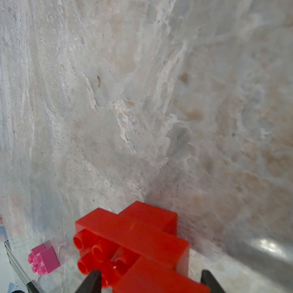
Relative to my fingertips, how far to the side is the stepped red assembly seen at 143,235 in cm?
Left: 0.6 cm.
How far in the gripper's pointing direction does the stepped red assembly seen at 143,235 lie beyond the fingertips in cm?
1.0 cm.
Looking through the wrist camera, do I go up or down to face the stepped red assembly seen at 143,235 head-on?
Up.
